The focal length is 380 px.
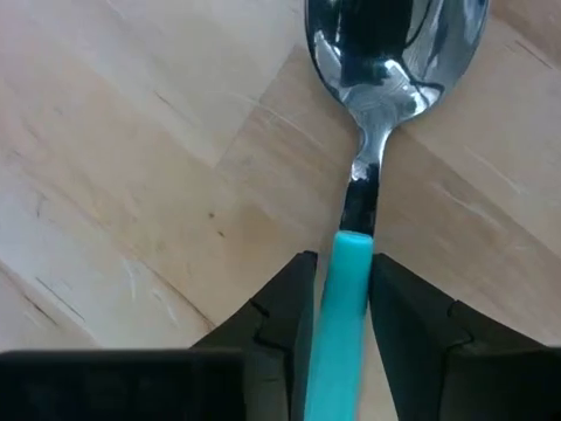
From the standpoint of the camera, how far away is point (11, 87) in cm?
13.6

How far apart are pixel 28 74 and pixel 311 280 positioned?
0.117 meters

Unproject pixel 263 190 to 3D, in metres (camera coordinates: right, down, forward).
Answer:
(-0.005, -0.006, 0.117)

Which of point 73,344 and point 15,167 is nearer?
point 15,167

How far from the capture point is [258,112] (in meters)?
0.110

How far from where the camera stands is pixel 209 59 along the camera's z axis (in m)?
0.110

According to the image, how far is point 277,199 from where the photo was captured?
0.117m

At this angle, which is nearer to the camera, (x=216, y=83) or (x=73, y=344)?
(x=216, y=83)

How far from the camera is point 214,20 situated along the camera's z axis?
0.349ft

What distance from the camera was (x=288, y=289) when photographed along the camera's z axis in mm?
80

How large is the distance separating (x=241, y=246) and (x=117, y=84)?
64 mm

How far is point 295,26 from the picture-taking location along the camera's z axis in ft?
0.328

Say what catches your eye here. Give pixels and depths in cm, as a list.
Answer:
- spoon (374, 105): 8.8 cm

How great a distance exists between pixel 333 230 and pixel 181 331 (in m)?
0.074

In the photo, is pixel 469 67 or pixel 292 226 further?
pixel 292 226

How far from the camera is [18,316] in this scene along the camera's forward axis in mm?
174

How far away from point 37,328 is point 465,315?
0.177 metres

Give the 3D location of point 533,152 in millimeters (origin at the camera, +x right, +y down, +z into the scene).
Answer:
(64, -15, 90)
